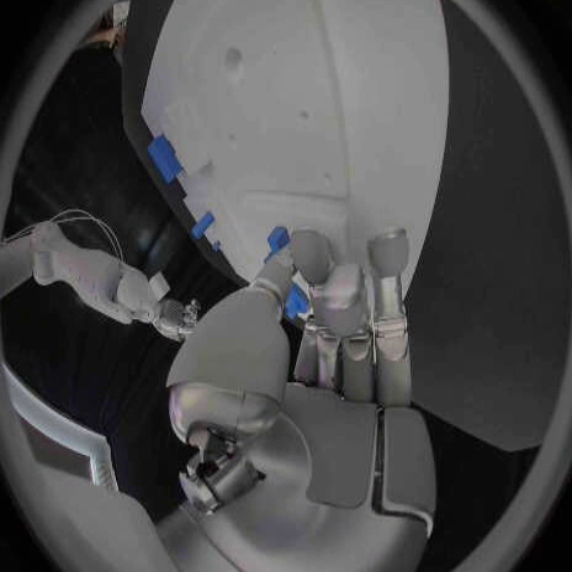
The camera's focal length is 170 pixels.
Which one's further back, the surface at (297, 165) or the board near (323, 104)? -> the surface at (297, 165)
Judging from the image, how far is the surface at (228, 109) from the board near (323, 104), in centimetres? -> 7.8 cm
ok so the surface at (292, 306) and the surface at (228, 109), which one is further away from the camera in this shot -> the surface at (292, 306)
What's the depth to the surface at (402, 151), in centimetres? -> 6.0 cm
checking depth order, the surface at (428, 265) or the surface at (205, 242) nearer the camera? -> the surface at (428, 265)
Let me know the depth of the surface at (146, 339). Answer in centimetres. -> 104.1 cm
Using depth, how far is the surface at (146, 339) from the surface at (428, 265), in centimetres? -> 160.0 cm
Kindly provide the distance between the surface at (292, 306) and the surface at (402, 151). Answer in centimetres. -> 21.1 cm
